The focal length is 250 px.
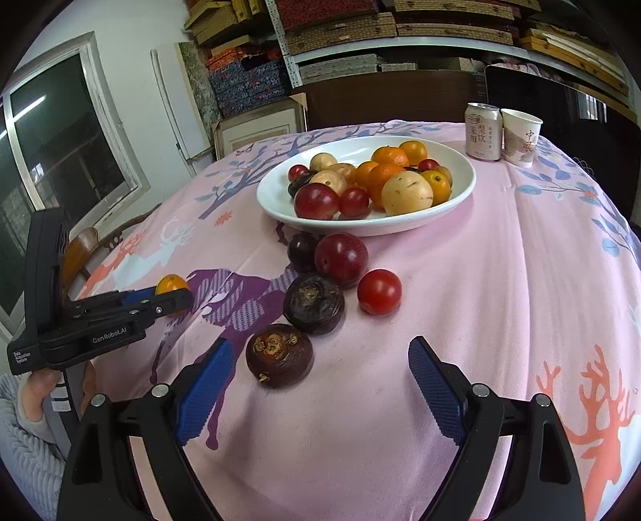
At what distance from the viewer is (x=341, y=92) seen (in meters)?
0.939

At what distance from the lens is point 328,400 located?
129 millimetres

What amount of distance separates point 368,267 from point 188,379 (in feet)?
0.508

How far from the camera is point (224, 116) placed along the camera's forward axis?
1.321m

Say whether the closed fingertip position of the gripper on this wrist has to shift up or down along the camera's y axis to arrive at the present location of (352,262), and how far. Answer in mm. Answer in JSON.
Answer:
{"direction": "up", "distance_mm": 44}

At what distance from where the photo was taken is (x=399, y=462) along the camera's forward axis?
0.092 meters

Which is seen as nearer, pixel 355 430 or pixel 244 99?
pixel 355 430

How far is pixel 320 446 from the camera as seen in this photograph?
0.109 metres

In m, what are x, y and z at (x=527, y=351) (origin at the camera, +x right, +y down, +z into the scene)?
(0.128, 0.049, 0.108)

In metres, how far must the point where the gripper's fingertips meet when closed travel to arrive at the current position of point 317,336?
0.034

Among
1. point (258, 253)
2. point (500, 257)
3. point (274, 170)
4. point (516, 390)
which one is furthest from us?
point (274, 170)

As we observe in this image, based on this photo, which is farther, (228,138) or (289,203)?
(228,138)

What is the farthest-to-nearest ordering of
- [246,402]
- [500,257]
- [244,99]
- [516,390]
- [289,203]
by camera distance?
[244,99] → [289,203] → [500,257] → [246,402] → [516,390]

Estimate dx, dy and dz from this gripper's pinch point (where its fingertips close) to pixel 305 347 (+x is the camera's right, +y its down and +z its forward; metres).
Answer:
(-0.011, 0.007, 0.011)

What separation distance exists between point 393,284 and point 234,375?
4.82 inches

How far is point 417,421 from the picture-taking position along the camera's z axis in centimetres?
10.6

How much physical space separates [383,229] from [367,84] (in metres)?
1.083

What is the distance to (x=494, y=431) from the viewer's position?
0.047 metres

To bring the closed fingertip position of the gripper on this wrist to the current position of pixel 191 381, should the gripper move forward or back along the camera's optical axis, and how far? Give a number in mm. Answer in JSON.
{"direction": "back", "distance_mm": 54}

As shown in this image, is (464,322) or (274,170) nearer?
(464,322)

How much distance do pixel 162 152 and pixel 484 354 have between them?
1.566m

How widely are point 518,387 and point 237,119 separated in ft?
5.173

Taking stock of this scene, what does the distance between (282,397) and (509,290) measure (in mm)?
174

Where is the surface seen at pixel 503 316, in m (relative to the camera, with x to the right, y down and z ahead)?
(0.122, 0.029, 0.131)

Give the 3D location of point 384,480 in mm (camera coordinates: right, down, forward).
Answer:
(31, 102, 87)

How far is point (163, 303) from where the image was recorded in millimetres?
168

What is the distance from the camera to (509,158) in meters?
0.275
